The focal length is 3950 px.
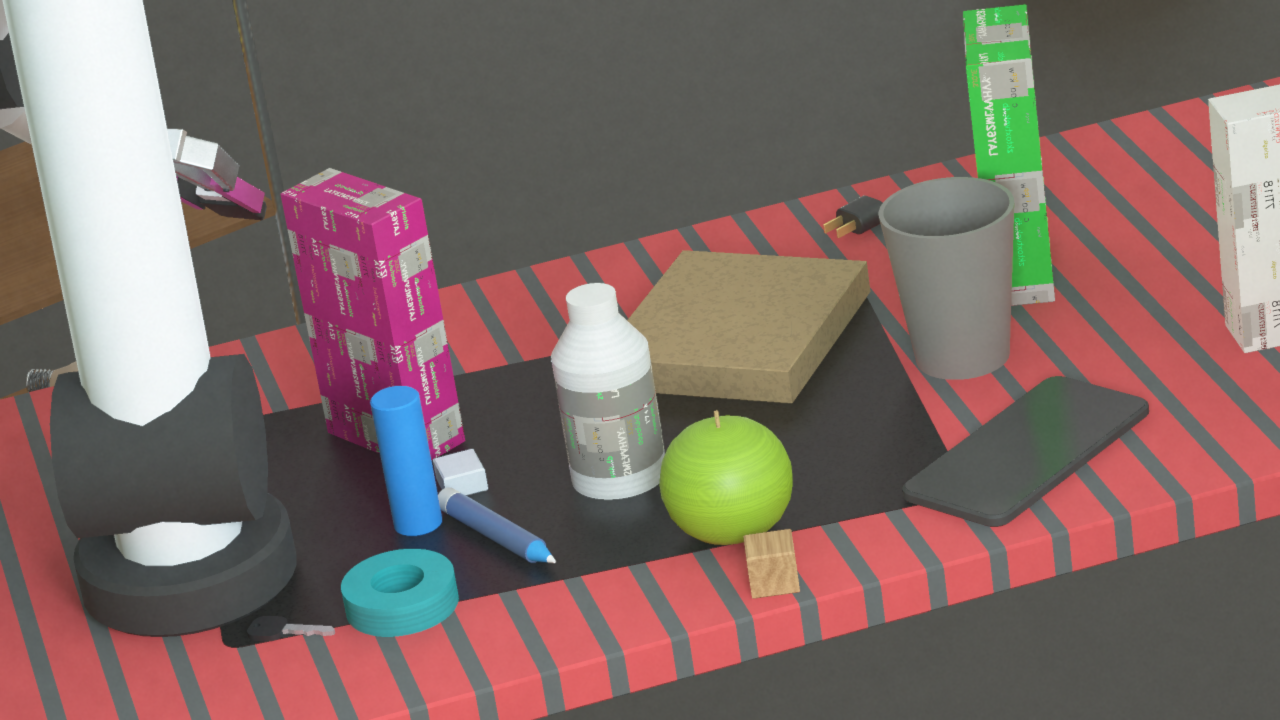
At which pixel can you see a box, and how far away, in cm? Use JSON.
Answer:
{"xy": [746, 322], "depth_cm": 253.5}

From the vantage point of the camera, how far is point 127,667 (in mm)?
2311

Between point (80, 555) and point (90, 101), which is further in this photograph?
point (80, 555)

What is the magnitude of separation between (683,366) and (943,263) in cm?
18.4

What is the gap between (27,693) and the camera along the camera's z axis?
2.301 m

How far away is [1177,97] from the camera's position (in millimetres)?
4553

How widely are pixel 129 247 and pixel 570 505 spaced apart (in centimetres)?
32.9

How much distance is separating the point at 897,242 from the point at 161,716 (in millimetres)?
545

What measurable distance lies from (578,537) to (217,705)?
0.820 feet

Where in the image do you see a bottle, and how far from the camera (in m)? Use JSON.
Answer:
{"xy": [606, 398], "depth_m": 2.373}

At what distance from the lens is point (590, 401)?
7.791ft

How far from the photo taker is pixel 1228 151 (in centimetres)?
239.7

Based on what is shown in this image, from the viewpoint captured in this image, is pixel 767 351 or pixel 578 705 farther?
pixel 767 351

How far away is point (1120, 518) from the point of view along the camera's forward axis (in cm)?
230.9

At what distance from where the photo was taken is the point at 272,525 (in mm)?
2363

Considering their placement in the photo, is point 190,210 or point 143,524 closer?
point 143,524

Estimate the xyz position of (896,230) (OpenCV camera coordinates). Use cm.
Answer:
(15.8, -8.0, 243.8)

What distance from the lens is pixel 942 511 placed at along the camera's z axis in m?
2.335

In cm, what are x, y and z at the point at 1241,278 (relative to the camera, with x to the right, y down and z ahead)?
(37.1, -5.0, 243.5)
